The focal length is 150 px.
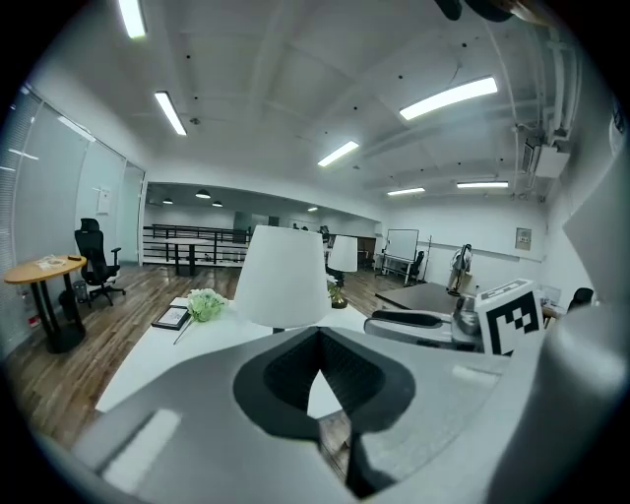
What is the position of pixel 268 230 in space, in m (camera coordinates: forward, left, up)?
(0.261, 0.088, 0.041)

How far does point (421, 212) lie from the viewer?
4.369 metres

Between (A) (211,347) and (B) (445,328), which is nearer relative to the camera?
(B) (445,328)

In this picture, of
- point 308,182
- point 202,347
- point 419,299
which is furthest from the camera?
point 308,182

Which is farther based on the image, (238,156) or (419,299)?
(238,156)

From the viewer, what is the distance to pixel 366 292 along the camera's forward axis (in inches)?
122.46

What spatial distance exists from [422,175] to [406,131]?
1.753m

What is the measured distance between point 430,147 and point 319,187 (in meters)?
3.077

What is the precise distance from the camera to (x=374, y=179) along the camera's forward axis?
446.6 cm

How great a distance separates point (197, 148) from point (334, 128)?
10.885ft

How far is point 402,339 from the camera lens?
12.8 cm

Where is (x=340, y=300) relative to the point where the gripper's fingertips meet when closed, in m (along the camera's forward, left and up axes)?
(0.664, -0.118, -0.202)

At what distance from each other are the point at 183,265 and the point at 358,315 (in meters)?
4.077

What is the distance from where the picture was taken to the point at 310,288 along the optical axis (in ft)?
0.886

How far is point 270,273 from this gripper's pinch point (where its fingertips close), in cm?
16.7

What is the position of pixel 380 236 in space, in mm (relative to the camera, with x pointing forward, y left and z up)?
(5567, -2508, 659)

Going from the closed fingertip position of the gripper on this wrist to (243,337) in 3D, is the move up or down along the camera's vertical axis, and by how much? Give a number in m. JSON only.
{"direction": "down", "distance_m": 0.220}

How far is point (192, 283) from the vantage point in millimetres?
2261

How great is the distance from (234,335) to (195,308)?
0.182 metres

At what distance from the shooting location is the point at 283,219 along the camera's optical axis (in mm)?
4840

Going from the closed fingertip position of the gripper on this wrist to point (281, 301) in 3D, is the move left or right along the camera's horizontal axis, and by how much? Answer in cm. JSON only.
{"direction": "left", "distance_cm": 6.9}

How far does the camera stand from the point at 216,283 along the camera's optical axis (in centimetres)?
251.2

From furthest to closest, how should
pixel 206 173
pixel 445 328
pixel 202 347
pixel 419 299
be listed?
pixel 206 173 → pixel 419 299 → pixel 202 347 → pixel 445 328

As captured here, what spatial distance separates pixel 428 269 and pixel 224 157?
6719 mm

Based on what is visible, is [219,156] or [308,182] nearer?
[219,156]

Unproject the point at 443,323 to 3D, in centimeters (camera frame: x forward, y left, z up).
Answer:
(13.1, -14.6, -8.1)

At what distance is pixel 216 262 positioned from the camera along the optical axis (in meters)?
3.535
